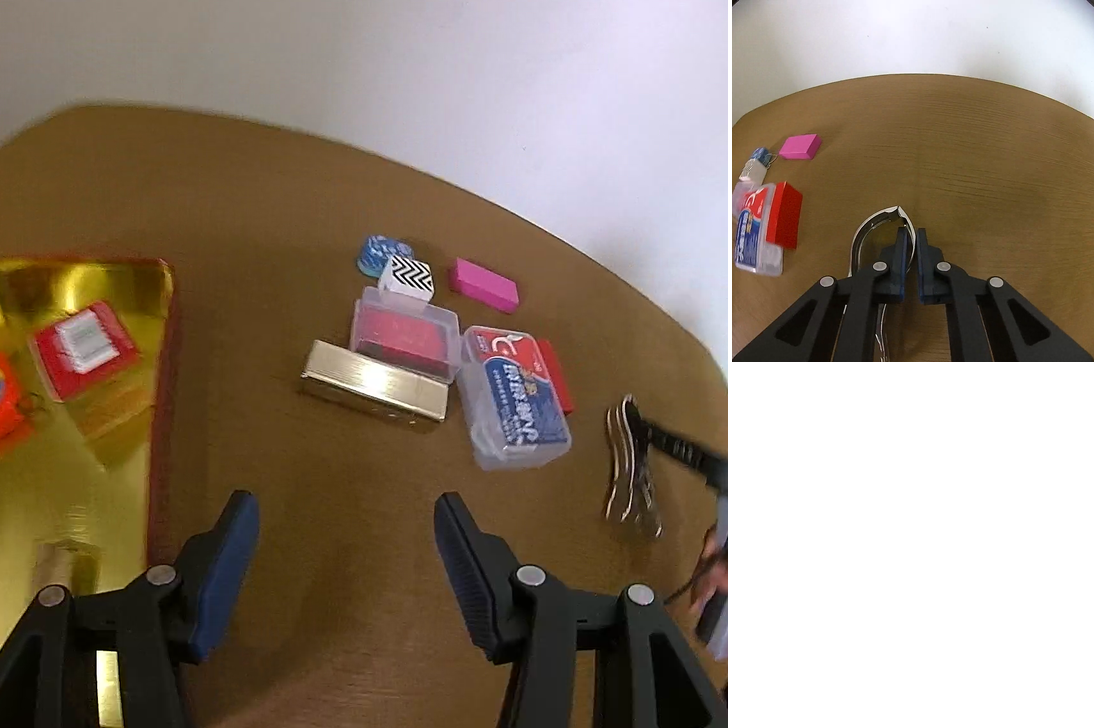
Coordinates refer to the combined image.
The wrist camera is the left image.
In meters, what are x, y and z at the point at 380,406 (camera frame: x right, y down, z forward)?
(0.010, 0.027, 0.248)

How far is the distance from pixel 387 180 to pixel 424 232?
0.101 meters

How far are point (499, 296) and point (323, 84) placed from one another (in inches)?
13.25

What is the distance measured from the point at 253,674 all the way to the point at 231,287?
26.7 centimetres

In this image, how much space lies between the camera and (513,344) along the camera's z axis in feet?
0.903

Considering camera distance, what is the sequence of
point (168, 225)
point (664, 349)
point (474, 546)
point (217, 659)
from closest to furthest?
point (474, 546) → point (217, 659) → point (168, 225) → point (664, 349)

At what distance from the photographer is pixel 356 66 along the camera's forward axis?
0.371m

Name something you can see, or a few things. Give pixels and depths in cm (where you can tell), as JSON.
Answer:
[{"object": "pink block", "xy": [483, 283], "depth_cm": 35.0}, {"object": "gold tray", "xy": [0, 527]}, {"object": "zigzag cube", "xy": [407, 277], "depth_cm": 29.3}, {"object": "gold box", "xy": [374, 389], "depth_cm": 24.3}, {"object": "red box", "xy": [87, 348], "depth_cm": 15.5}]

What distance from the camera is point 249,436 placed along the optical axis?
0.232 meters

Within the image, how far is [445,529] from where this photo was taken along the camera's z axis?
0.335 ft

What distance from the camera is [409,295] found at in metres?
0.291

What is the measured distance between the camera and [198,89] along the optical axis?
40.4 centimetres

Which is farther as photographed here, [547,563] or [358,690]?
[547,563]

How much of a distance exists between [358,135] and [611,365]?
16.76 inches

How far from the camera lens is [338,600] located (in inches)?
7.57

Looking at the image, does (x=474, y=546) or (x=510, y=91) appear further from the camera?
(x=510, y=91)

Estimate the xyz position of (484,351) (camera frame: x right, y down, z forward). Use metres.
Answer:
(0.084, -0.009, 0.265)

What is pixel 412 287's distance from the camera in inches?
11.36
